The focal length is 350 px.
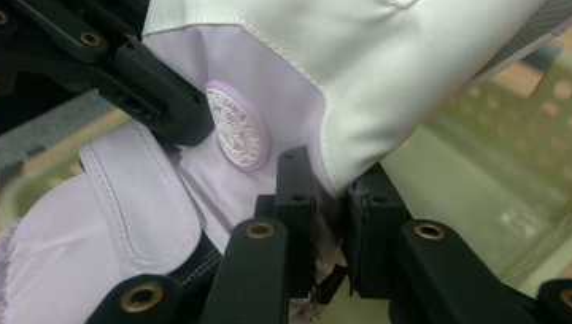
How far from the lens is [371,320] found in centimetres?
20.1

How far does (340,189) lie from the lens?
0.091m

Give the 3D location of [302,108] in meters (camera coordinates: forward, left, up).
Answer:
(0.090, -0.004, 0.014)

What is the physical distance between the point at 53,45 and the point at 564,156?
0.843ft

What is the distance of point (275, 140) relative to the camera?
0.096 meters

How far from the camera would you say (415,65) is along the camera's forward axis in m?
0.076

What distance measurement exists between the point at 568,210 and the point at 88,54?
262 millimetres

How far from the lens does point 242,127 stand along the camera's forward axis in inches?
3.71

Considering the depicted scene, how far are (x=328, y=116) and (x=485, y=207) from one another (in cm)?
18.5

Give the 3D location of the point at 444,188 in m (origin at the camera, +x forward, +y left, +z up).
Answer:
(0.235, -0.108, -0.018)

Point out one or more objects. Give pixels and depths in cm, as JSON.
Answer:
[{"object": "round badge", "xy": [237, 134], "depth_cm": 9.5}]

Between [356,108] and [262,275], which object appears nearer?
[262,275]

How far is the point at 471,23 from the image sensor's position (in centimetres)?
7.0

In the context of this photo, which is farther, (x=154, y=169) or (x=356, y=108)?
(x=154, y=169)

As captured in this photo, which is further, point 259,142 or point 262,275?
point 259,142

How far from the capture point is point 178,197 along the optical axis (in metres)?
0.104

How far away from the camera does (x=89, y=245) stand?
0.098m

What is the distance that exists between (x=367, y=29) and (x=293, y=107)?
0.085ft
